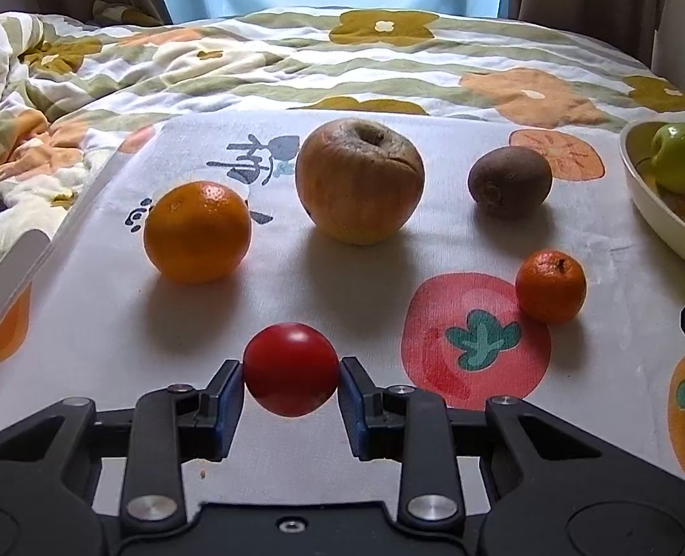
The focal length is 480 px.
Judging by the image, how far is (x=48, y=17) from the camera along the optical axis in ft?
3.722

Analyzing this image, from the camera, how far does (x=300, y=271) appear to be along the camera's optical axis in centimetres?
26.4

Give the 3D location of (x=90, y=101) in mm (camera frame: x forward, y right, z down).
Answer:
(908, -561, -398)

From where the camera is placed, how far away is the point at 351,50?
40.28 inches

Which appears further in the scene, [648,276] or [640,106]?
[640,106]

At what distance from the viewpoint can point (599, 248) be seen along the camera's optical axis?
0.902 feet

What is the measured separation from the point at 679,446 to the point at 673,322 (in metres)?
0.081

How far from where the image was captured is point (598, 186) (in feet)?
1.061

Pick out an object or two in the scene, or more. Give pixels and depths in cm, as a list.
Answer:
- larger round orange (198,231): 23.5 cm
- small orange mandarin (550,285): 22.2 cm
- small red cherry tomato (291,368): 14.1 cm
- wrinkled yellow-red apple (359,180): 23.9 cm
- brown fuzzy kiwi (509,182): 27.8 cm

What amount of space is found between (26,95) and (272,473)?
104.5 centimetres

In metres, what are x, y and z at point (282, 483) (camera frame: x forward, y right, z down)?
(0.180, -0.023, 0.084)

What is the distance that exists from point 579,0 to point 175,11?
142.9cm

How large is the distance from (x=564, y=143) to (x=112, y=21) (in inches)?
64.33

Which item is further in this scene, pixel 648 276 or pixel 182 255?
pixel 648 276

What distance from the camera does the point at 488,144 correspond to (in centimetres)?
36.2

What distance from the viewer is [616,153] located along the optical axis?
359 millimetres

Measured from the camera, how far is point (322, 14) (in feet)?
3.882

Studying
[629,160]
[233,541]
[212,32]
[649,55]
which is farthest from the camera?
[649,55]
